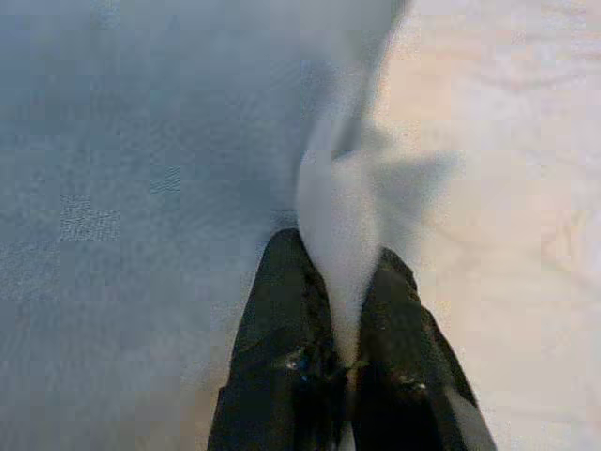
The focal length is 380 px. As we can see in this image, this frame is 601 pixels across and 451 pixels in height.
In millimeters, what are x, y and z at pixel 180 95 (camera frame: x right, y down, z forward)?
(-32, -34, 100)

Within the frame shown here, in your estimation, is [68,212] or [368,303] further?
[68,212]

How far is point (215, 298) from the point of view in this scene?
8.9cm

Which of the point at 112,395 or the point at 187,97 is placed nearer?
the point at 112,395

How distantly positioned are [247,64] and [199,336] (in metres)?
0.071

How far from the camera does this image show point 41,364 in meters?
0.078

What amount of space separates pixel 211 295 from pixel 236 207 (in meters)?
0.022

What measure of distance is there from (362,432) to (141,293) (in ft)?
0.181

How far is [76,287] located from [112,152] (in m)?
0.033

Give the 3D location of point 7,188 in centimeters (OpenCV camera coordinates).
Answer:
(-6.9, -0.8, 8.8)

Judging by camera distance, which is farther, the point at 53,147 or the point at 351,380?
the point at 53,147

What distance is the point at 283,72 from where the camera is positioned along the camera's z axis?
0.333 feet

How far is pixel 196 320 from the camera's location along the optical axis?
0.086 meters

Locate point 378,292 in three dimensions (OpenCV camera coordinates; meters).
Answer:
(0.013, 0.012, 0.066)

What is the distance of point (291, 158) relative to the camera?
0.305 feet

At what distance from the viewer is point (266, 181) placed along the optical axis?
95 mm

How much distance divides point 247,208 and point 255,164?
0.036ft

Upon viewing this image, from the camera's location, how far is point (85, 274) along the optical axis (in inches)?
3.37

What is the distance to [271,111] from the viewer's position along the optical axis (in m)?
0.098

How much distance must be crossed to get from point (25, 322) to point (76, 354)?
0.013m

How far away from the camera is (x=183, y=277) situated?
0.089 m
